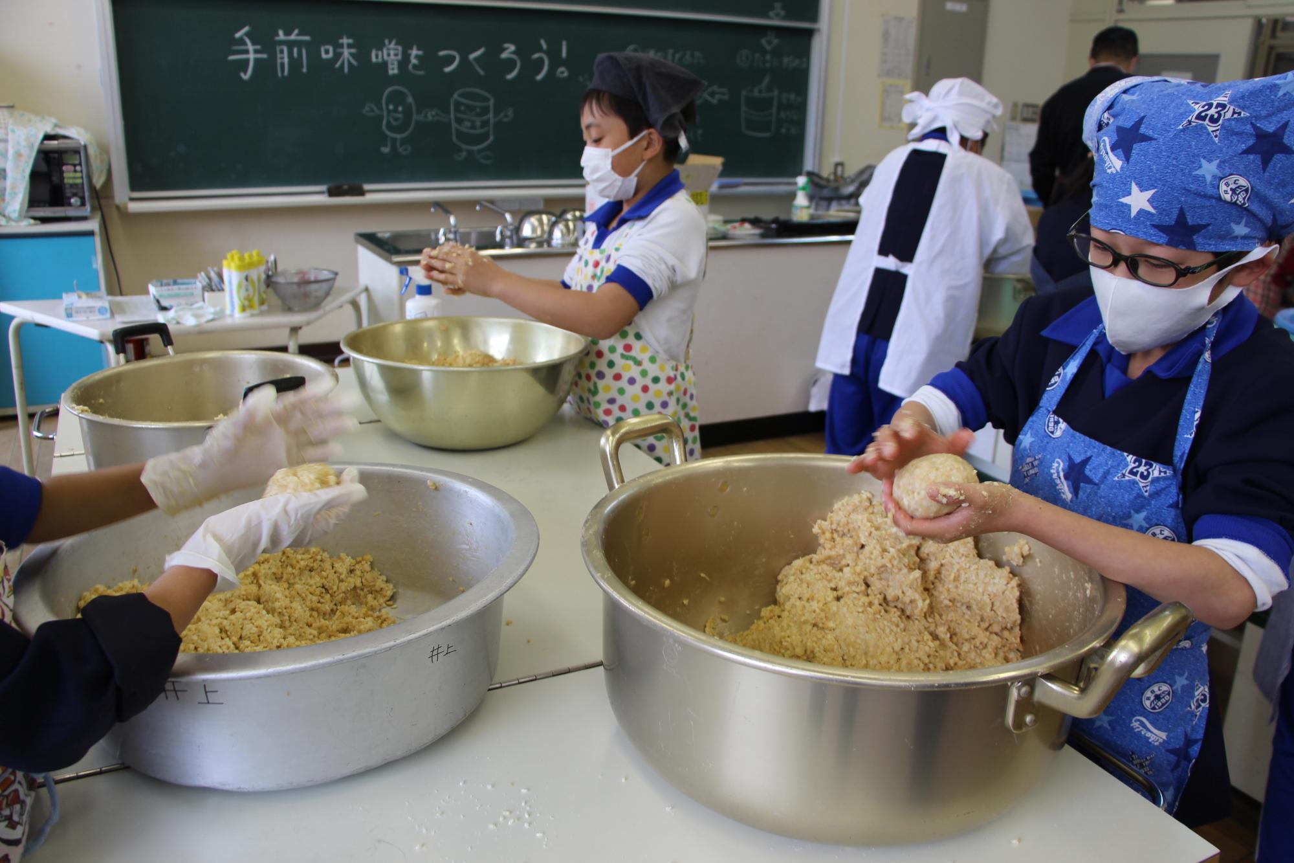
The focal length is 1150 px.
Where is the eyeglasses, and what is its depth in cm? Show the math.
Pixel: (1140, 263)
Edge pixels: (1065, 237), (1242, 257)
Size in pixels = √((1242 - 1065)² + (257 - 237)²) = 178 px
Physical size ≈ 15.3 cm
Distance = focal length · physical size / size in pixels = 1150 · 15.3 / 178 = 98.8 cm
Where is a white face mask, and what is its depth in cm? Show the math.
Pixel: (1158, 307)
Edge pixels: (1102, 320), (1273, 248)
Size in pixels = √((1273 - 1102)² + (320 - 248)²) = 186 px
Physical size ≈ 16.2 cm
Distance = focal length · physical size / size in pixels = 1150 · 16.2 / 186 = 100.2 cm
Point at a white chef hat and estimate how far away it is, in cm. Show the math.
Pixel: (952, 111)
Edge pixels: (903, 113), (1000, 108)
Size in pixels = √((1000 - 903)² + (113 - 108)²) = 97 px
Physical size ≈ 22.4 cm
Distance = focal length · physical size / size in pixels = 1150 · 22.4 / 97 = 265.6 cm
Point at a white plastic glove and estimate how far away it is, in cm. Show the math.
Pixel: (250, 447)
Edge pixels: (149, 491), (345, 406)
Size in pixels = √((345 - 149)² + (491 - 406)²) = 214 px
Physical size ≈ 18.4 cm
Distance = focal length · physical size / size in pixels = 1150 · 18.4 / 214 = 98.9 cm
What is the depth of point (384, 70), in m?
3.72
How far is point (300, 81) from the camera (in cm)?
361.6
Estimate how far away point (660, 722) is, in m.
0.85
